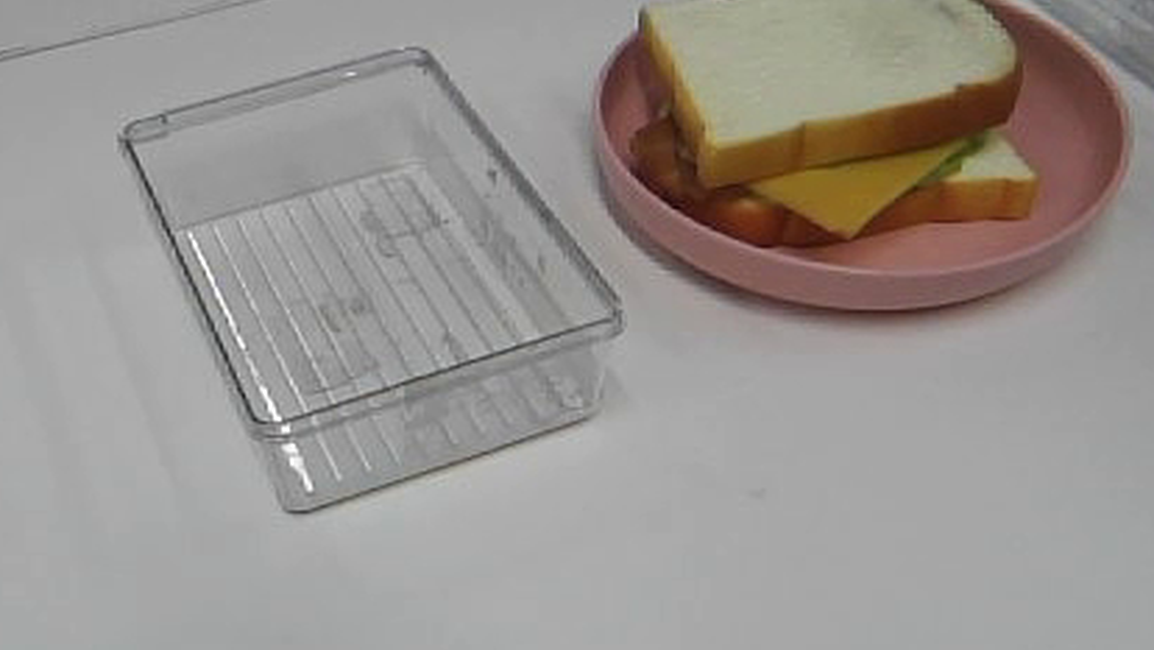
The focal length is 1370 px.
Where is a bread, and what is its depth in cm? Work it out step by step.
Pixel: (809, 73)
Endpoints: (669, 98), (1009, 41)
Apparent span = sqrt((1009 - 669)**2 + (98 - 41)**2) = 345 px
True span ~ 13.5 cm
Distance = focal length * true span / apparent span = 1370 * 13.5 / 345 = 53.6 cm
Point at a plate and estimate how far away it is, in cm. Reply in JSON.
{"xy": [1068, 118], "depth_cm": 56.9}
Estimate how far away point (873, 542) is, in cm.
45.4
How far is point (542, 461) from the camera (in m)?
0.49
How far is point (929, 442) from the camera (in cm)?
48.2
